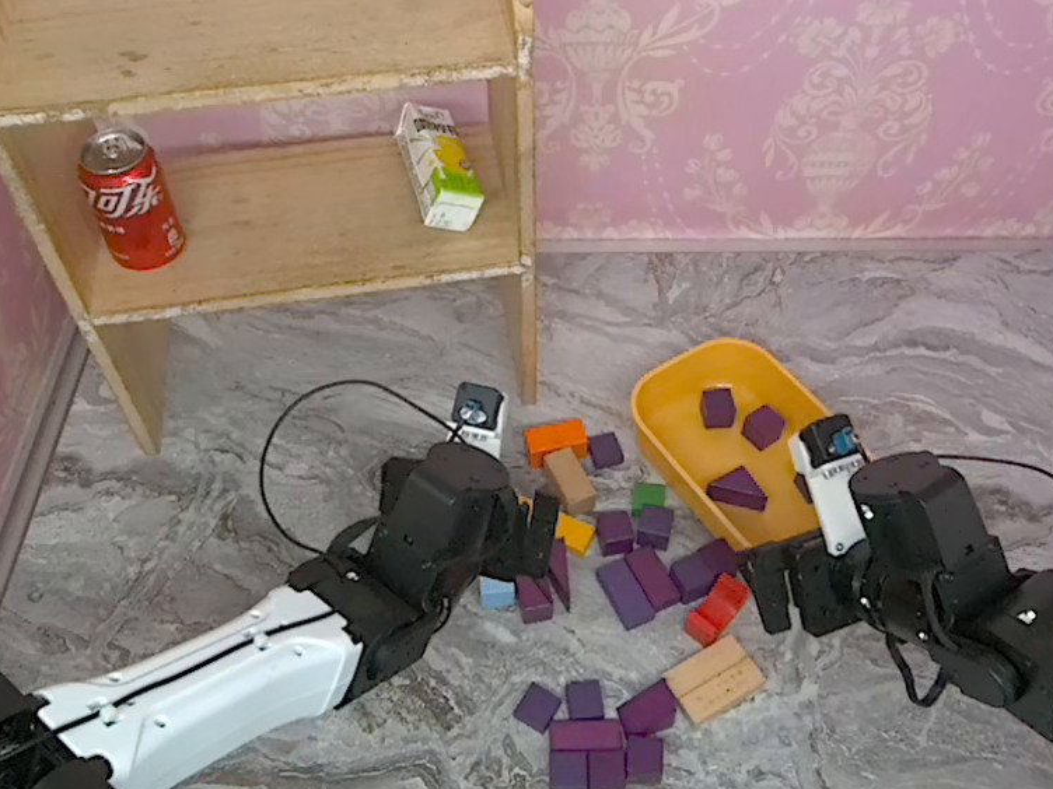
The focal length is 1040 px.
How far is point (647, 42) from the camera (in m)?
1.05
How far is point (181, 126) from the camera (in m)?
1.14
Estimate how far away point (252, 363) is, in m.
1.13
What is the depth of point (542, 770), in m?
0.84
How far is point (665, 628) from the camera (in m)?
0.93
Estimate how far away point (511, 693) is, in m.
0.90
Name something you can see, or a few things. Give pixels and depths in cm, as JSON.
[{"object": "wooden two-tier shelf", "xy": [268, 223], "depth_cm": 95.9}, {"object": "tan wood brick upright", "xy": [574, 486], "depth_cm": 100.0}, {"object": "red cola can on shelf", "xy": [122, 185], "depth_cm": 83.9}, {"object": "green white juice carton", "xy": [438, 164], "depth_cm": 92.5}]
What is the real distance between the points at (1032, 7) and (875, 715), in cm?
68.9
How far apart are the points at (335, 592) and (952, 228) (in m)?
0.93
